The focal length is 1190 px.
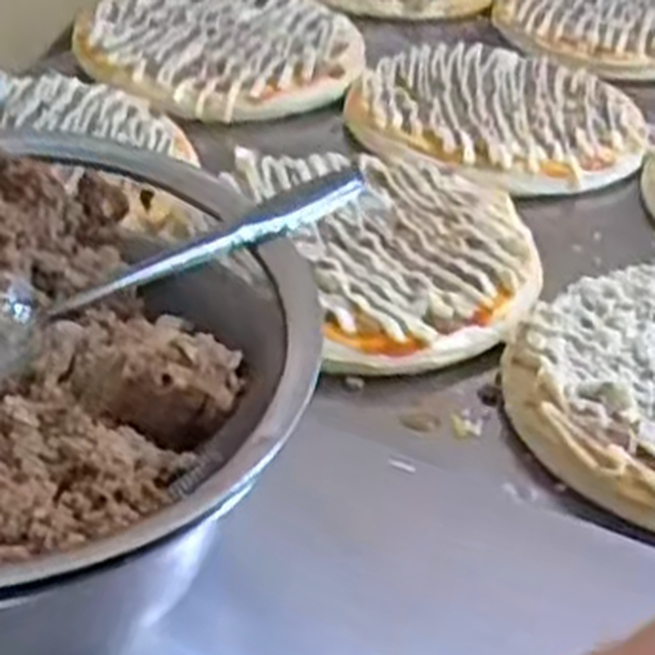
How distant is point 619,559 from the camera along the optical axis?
0.454 m

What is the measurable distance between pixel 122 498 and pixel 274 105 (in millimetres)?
496

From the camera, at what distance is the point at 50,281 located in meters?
0.428

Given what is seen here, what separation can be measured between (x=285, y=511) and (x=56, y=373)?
12.5cm

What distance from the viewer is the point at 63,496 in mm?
342

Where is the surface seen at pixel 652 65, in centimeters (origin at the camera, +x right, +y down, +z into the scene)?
(24.3, -19.6, 88.4)

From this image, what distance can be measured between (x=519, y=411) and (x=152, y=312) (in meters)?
0.190

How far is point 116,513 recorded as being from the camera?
0.334 metres

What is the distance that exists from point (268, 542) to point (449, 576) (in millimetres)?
73

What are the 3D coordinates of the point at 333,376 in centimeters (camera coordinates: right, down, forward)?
(0.3, 2.4, 56.6)

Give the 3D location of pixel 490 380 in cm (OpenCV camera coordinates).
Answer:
(8.1, 2.6, 58.3)

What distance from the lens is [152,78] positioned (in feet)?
2.595

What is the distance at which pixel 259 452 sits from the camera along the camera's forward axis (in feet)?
1.132

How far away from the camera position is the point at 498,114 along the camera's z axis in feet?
2.532

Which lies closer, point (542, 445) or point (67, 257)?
point (67, 257)

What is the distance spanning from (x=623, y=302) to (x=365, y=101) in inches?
10.80

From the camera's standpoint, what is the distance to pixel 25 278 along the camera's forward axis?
0.429 meters

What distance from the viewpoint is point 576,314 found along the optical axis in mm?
580

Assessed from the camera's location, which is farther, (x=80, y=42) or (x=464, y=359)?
(x=80, y=42)

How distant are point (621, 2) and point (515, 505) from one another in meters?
0.604

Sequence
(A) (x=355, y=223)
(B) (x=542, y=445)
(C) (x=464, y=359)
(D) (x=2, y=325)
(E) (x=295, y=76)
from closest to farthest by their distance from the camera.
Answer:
1. (D) (x=2, y=325)
2. (B) (x=542, y=445)
3. (C) (x=464, y=359)
4. (A) (x=355, y=223)
5. (E) (x=295, y=76)

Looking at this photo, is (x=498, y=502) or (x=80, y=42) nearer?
(x=498, y=502)

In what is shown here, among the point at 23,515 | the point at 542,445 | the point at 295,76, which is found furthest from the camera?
the point at 295,76
